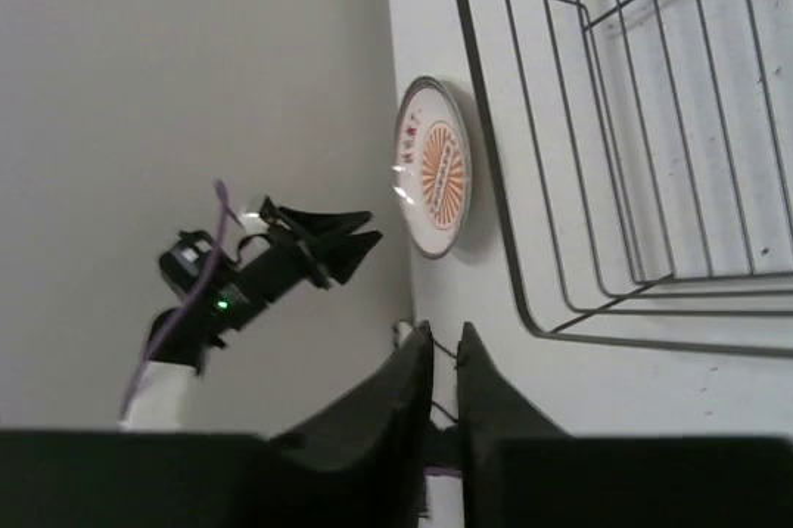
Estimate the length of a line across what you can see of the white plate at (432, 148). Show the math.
Physical size ≈ 20.8 cm
Opposite edges: (431, 78), (431, 257)
Size in the image = 257 - 78 = 179 px
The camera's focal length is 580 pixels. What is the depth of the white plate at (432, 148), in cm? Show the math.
Distance from the camera = focal length · physical size / size in the image = 580 · 20.8 / 179 = 67.4 cm
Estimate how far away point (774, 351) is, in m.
0.362
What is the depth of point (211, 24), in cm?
74.9
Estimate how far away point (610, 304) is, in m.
0.491
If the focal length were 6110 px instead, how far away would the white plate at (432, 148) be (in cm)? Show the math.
Distance from the camera = focal length · physical size / size in the image = 6110 · 20.8 / 179 = 710.0 cm
